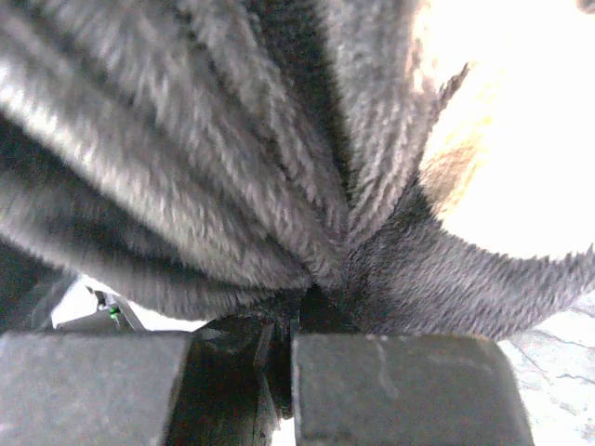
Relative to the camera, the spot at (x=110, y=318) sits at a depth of 0.419 m.
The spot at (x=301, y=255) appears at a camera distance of 0.114 m.
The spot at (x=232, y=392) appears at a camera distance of 0.052 m.
